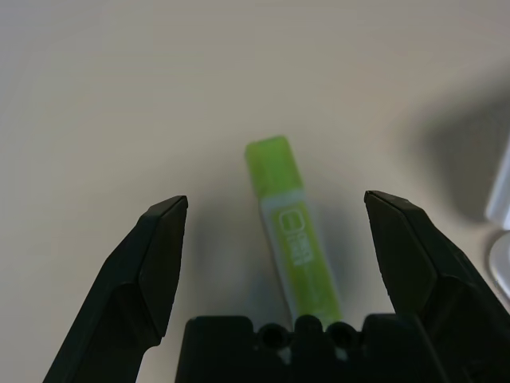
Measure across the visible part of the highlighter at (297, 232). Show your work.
True size ≈ 2.4 cm
Endpoints: (269, 241), (314, 227)
Apparent size = √((314 − 269)² + (241 − 227)²) = 47 px
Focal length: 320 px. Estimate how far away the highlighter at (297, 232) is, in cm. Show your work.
Distance from the camera = focal length × true size ÷ apparent size = 320 × 2.4 ÷ 47 = 16.3 cm
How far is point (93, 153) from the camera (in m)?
0.189
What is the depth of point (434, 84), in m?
0.192
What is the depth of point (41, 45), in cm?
22.4
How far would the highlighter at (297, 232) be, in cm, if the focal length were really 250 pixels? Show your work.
Distance from the camera = focal length × true size ÷ apparent size = 250 × 2.4 ÷ 47 = 12.8 cm
